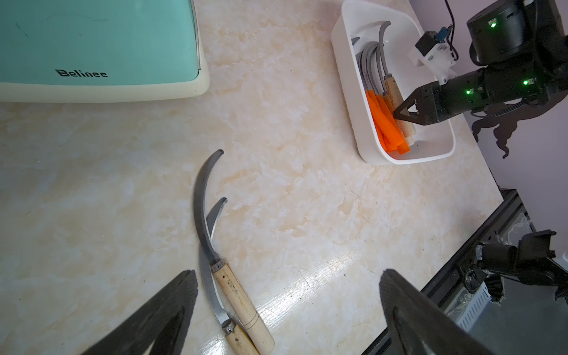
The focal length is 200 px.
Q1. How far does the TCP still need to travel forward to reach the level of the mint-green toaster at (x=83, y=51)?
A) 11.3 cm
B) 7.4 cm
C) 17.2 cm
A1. C)

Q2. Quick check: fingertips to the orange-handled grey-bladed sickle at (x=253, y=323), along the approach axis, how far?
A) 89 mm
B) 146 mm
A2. A)

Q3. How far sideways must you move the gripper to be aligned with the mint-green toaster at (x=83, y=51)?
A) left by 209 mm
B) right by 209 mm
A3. A)

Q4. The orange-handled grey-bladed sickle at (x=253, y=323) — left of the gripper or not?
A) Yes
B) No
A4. A)

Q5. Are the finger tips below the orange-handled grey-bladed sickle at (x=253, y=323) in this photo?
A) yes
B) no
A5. B)

